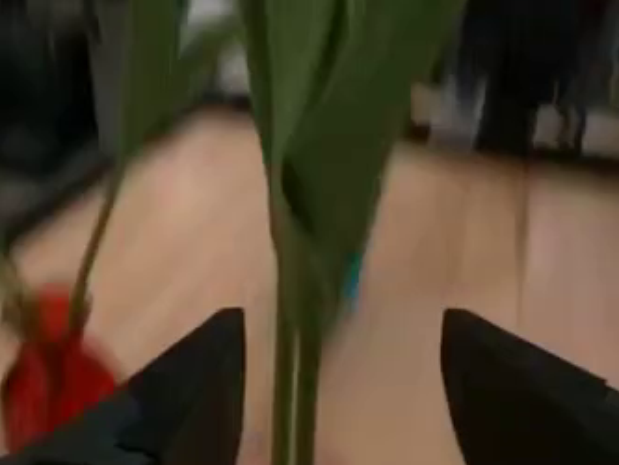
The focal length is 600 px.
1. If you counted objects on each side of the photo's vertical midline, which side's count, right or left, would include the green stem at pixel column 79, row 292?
left
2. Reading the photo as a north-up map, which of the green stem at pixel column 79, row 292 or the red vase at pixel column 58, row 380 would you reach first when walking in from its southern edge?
the red vase
